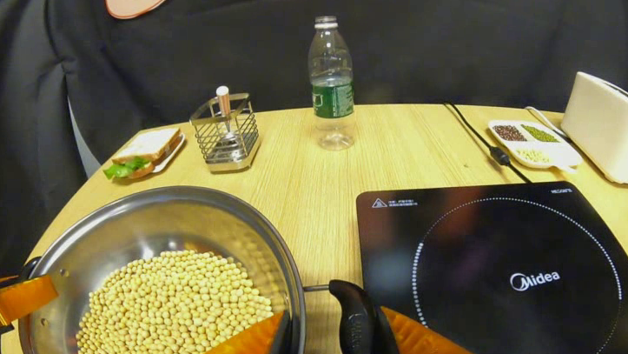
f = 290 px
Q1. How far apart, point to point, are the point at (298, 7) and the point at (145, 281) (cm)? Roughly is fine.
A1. 60 cm

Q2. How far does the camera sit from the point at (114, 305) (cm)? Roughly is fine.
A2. 18 cm

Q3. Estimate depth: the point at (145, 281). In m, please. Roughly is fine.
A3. 0.21 m

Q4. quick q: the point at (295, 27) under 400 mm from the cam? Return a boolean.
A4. False

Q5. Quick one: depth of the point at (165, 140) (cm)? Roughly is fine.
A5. 43 cm

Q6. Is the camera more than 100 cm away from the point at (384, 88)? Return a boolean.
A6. False

